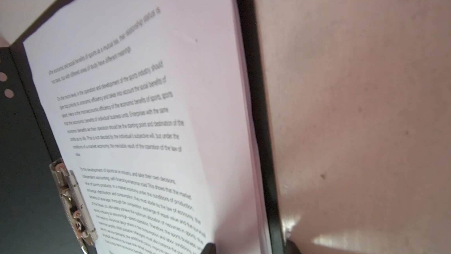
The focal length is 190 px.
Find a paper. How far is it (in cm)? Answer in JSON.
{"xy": [135, 59], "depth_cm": 9.6}
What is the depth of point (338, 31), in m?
0.06
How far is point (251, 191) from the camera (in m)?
0.09
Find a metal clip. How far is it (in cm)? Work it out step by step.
Pixel: (78, 216)
Endpoints: (56, 160), (89, 245)
Size in pixels = sqrt((89 - 56)^2 + (245 - 160)^2) = 91 px
Real size ≈ 9.7 cm
Depth = focal length * real size / size in pixels = 190 * 9.7 / 91 = 20.3 cm
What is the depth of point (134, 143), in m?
0.12
